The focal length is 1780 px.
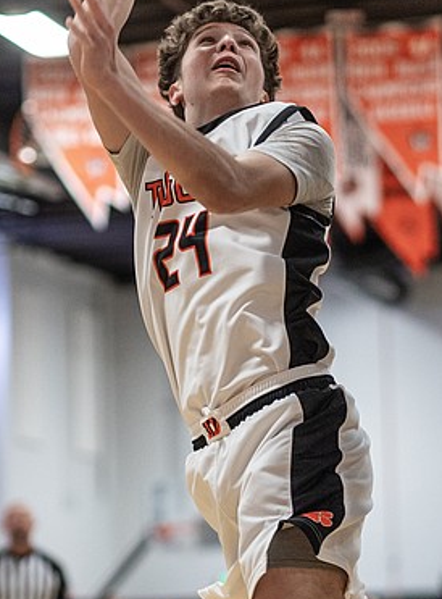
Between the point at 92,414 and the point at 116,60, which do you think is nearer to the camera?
the point at 116,60

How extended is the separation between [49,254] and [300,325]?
75.2ft

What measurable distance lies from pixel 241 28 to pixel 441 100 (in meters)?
10.2

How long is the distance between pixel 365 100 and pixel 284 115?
34.7 feet

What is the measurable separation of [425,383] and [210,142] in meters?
24.5

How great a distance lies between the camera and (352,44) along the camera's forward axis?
14.6 m

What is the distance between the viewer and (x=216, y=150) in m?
3.39

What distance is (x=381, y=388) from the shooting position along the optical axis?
27.7m

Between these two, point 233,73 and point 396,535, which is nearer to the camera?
point 233,73

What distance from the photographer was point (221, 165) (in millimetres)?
3382

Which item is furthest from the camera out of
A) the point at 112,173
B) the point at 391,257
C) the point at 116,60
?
the point at 391,257

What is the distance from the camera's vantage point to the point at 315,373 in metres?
3.66

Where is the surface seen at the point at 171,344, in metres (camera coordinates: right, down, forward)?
(-0.10, 0.10, 3.78)

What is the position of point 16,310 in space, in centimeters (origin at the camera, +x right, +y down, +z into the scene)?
(-286, 16, 2517)

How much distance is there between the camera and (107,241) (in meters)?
26.0

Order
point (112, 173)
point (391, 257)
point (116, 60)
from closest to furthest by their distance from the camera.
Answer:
point (116, 60) < point (112, 173) < point (391, 257)

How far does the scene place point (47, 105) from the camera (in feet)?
47.5

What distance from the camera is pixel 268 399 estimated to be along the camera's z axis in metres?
3.59

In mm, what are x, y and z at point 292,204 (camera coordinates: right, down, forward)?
(148, -195, 3669)

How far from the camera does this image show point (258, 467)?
3.52 m

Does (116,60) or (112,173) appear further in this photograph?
(112,173)

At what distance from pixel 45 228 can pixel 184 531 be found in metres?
5.95

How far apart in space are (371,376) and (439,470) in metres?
1.81
